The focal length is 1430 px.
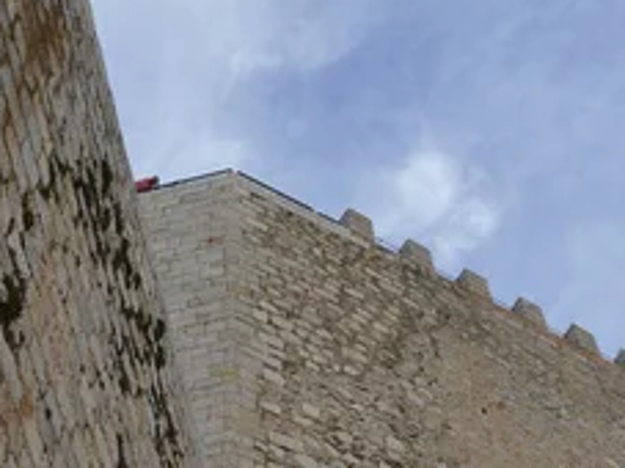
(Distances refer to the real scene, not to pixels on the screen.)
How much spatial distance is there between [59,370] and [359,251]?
7514 millimetres

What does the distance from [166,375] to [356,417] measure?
398cm

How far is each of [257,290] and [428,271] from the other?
254 centimetres

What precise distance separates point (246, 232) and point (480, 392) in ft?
7.47

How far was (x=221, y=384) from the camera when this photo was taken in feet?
31.0

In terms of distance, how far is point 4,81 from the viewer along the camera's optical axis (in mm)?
4321

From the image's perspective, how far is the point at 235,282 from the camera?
34.4 feet

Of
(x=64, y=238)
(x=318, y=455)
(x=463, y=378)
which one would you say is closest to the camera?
(x=64, y=238)

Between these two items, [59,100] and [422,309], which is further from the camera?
[422,309]

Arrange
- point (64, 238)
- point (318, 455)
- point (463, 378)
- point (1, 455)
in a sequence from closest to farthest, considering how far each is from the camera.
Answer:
point (1, 455) < point (64, 238) < point (318, 455) < point (463, 378)

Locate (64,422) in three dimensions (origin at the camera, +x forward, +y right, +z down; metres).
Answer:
(4.68, -0.79, 0.60)

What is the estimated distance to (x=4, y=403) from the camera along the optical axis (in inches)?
163

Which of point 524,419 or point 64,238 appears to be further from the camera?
point 524,419

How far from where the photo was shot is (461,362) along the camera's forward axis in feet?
38.1

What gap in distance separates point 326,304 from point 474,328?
6.01 feet

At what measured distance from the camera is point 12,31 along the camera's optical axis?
4416 millimetres

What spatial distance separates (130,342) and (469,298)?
7395 mm

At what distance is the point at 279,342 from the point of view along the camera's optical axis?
1020 cm

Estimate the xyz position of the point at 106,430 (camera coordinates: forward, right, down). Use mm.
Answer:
(5139, -721, 693)

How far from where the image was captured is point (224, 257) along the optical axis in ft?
35.2

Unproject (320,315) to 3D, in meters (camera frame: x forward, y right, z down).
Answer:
(10.84, 0.07, 0.61)

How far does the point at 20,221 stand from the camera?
4390mm
